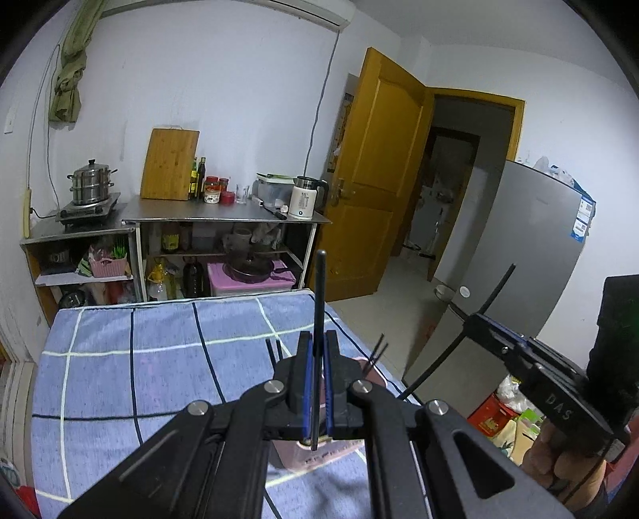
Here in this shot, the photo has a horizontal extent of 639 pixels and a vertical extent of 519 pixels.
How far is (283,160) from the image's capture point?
1.579 m

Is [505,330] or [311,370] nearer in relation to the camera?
[311,370]

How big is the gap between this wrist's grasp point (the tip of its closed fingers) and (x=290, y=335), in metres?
0.444

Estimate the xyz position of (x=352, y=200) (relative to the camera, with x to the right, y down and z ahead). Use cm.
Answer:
(24.5, -50.0, 160.5)

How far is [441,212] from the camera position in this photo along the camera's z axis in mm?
3656

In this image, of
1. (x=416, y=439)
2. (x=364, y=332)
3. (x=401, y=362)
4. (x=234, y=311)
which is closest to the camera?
(x=416, y=439)

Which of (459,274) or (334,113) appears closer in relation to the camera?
(334,113)

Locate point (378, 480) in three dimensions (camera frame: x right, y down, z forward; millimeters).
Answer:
(15, 50, 42)

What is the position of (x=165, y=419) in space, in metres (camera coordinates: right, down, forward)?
(-0.241, 0.233, 0.288)

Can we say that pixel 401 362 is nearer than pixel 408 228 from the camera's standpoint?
Yes

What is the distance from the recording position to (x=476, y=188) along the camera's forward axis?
229.6 centimetres

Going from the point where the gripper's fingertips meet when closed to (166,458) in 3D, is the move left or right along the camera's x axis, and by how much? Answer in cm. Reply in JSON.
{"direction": "left", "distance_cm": 3.9}

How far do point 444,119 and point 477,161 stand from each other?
2.547 feet

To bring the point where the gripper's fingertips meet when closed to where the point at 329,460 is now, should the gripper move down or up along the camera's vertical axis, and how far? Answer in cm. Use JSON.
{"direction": "down", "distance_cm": 25.6}

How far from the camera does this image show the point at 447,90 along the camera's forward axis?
4.384ft

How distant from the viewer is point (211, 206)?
1280mm

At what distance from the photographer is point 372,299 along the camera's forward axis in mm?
2216

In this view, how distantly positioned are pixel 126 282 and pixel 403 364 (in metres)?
1.803

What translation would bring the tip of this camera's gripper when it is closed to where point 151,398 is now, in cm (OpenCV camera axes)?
(-28.0, 17.7, 17.9)

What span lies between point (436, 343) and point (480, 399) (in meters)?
0.410

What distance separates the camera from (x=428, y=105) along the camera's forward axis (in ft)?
4.897

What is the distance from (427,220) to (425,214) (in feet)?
0.455

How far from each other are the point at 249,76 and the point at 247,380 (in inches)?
65.08

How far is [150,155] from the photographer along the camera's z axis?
108.5 cm

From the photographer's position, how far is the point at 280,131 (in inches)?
57.29

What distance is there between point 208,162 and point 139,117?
1.902 ft

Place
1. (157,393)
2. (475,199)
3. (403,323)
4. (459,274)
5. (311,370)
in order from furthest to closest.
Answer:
(459,274), (475,199), (403,323), (157,393), (311,370)
